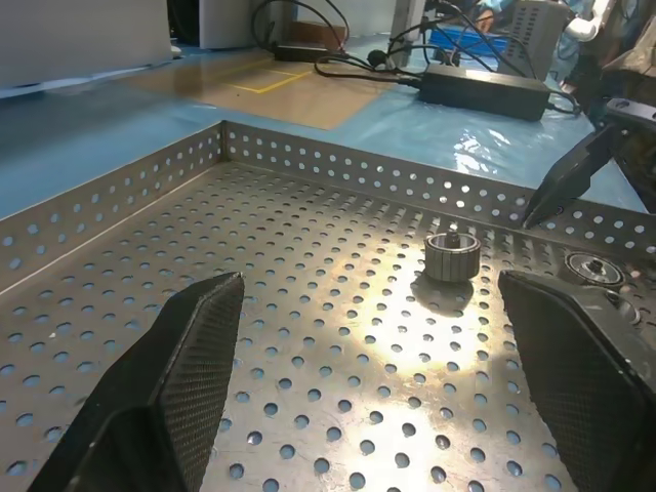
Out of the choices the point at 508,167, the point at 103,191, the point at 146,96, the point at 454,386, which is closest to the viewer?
the point at 454,386

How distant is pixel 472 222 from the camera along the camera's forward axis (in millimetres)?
336

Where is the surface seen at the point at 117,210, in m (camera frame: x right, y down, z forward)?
(-0.145, -0.028, 0.277)

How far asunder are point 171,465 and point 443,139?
20.21 inches

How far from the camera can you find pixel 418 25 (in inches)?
29.12

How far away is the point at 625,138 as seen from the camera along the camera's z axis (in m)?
0.281

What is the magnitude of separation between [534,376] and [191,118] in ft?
1.607

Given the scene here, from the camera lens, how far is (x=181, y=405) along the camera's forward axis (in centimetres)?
6.5

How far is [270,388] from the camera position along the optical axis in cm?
18.5

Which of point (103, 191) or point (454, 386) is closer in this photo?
point (454, 386)

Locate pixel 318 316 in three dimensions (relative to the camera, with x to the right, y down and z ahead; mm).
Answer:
(-5, 38, 230)

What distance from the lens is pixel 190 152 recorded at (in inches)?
13.40

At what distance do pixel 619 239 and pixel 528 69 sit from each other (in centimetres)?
74.3

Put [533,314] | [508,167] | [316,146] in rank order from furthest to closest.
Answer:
[508,167]
[316,146]
[533,314]

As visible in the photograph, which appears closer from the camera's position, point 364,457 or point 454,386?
point 364,457

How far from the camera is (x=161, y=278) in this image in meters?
0.241

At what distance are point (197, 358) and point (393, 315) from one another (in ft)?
0.576

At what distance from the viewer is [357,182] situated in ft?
1.186

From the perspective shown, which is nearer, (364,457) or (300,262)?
(364,457)

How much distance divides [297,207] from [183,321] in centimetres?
26.1

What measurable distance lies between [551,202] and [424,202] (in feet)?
0.322

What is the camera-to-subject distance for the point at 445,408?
18.5cm

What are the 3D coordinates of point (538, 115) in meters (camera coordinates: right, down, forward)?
(0.339, -0.216, 0.634)
